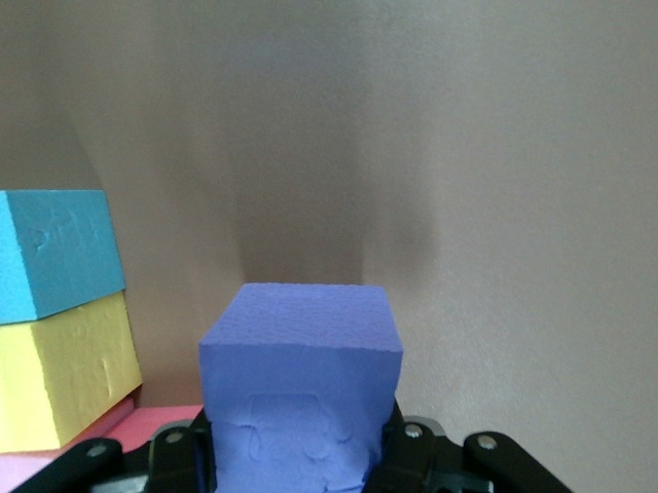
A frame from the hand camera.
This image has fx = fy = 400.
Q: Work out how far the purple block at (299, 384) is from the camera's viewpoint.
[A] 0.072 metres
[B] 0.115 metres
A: [B] 0.115 metres
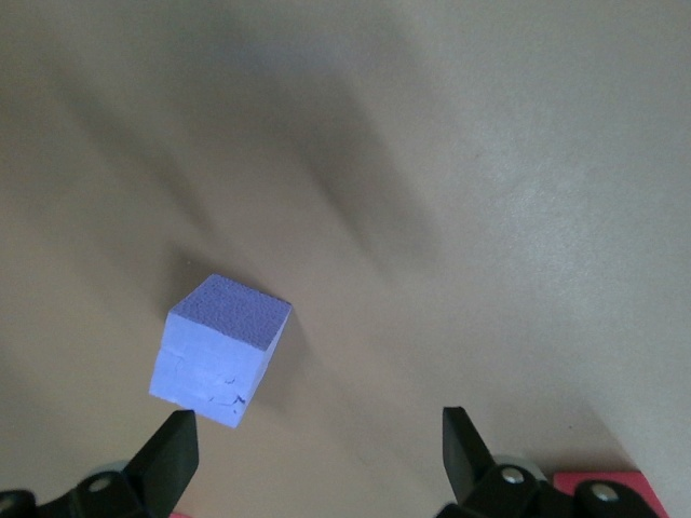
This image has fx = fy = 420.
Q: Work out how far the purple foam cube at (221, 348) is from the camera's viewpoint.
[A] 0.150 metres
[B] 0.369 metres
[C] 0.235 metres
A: [C] 0.235 metres
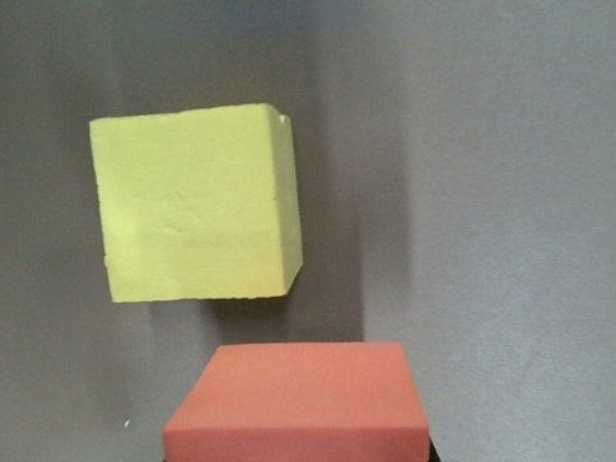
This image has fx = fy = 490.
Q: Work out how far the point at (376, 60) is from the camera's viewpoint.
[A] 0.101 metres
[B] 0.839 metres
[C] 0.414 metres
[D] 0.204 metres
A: [D] 0.204 metres
